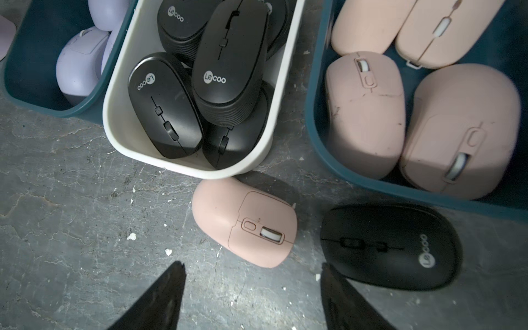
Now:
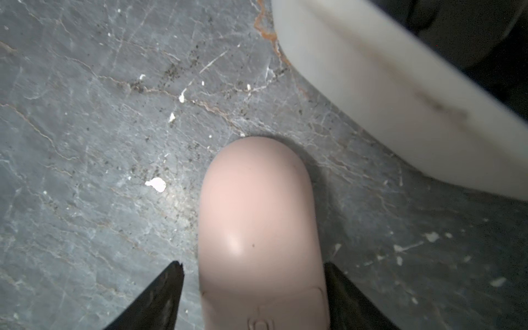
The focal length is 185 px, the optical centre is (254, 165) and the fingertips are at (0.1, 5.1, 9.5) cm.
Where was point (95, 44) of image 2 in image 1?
[93, 184]
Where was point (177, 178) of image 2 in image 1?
[140, 228]
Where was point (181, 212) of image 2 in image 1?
[146, 245]
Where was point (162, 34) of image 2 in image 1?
[119, 167]
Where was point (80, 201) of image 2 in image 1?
[98, 264]
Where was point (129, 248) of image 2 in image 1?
[126, 278]
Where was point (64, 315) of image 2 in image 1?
out of view
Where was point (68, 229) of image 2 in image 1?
[95, 283]
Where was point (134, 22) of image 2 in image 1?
[107, 167]
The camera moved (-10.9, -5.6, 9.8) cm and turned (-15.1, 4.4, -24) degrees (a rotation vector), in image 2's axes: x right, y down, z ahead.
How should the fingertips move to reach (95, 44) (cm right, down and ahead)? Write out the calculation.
In image 1: (93, 184)
Lens distortion: small
With the camera's turn undone = (93, 184) rotated by (15.1, -4.4, 24) degrees = (74, 55)
Disparity in x = 74 - 95 = -21 px
Pixels from centre = 74 - 254 = -180 px
Depth = (focal length * move right - pixels from centre * move ahead) / disparity = (185 * (-10.9) - (-180) * 9.8) / (-21) = (-2016.5 - (-1764)) / (-21) = -252.5 / (-21) = 12.0 cm
Right of the camera ≈ -10.3 cm
Down from the camera ≈ -7.4 cm
From the fingertips = (right, down, depth) - fingertips = (-10.3, -7.4, 12.0) - (0.1, 5.1, 9.5) = (-10.4, -12.5, 2.5) cm
If I closed now, would that point be between the fingertips? no
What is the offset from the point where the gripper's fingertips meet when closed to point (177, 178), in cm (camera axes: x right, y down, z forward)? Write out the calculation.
In image 1: (140, 228)
Lens distortion: small
With the camera's turn undone = (140, 228) rotated by (15.1, -4.4, 24) degrees = (116, 125)
Disparity in x = 116 - 177 = -61 px
Pixels from centre = 116 - 254 = -138 px
Depth = (focal length * move right - pixels from centre * move ahead) / disparity = (185 * (-10.9) - (-138) * 9.8) / (-61) = (-2016.5 - (-1352.4)) / (-61) = -664.1 / (-61) = 10.9 cm
Right of the camera = (x - centre x) * depth / focal length = (177 - 254) * 10.9 / 185 = -4.5 cm
Down from the camera = (y - centre y) * depth / focal length = (178 - 165) * 10.9 / 185 = 0.8 cm
From the fingertips = (right, down, depth) - fingertips = (-4.5, 0.8, 10.9) - (0.1, 5.1, 9.5) = (-4.6, -4.3, 1.4) cm
If I closed now, would that point be between the fingertips? no
